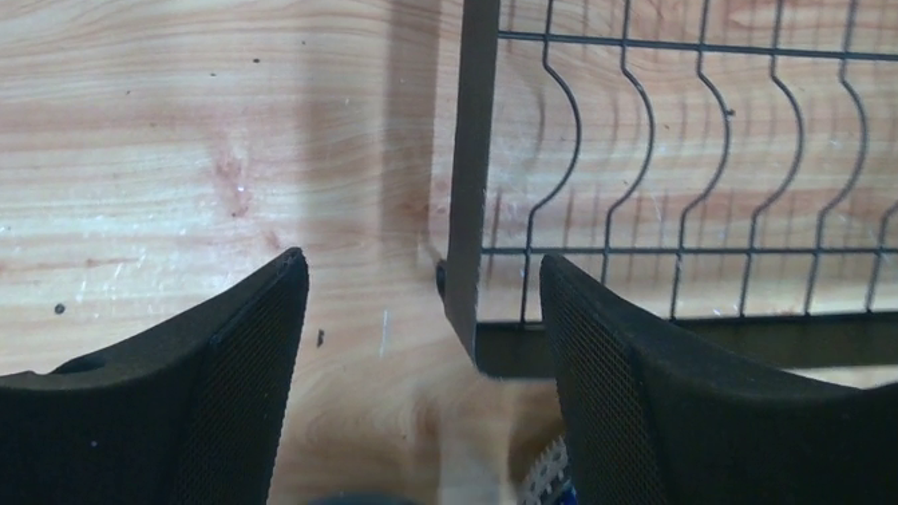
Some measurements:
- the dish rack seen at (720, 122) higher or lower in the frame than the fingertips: higher
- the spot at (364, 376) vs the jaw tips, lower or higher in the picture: lower
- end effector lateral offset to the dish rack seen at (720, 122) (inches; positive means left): -5.6
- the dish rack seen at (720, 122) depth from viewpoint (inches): 10.9
